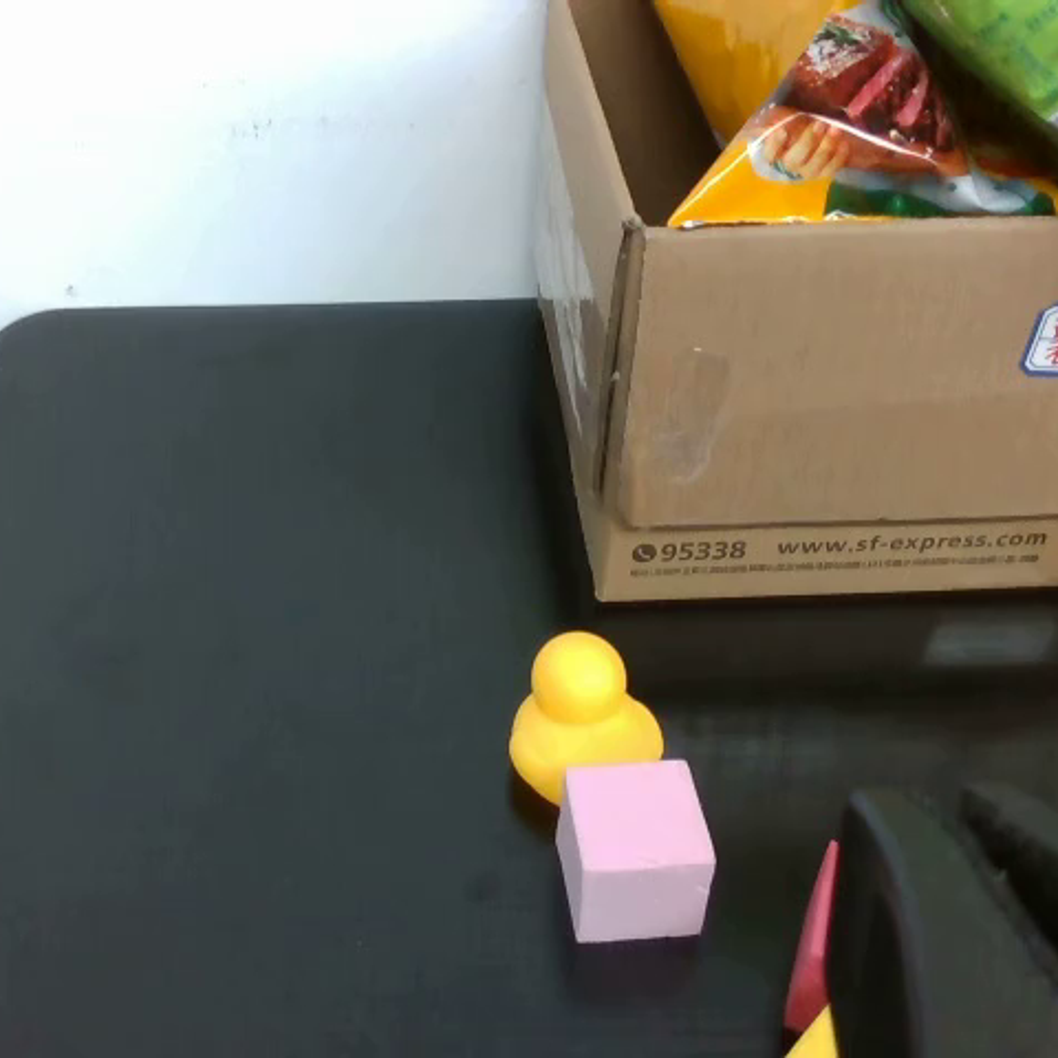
Suppose the fingers open to 6 cm. Is the pink block at (x=633, y=836) too wide to slip between them?
Answer:
No.
Relative to the yellow duck at (x=580, y=717), how far left/right, up/down and forward/back is the pink block at (x=633, y=836), using the camera's directions?
Answer:
0.9 cm right / 2.7 cm down / 4.0 cm back.
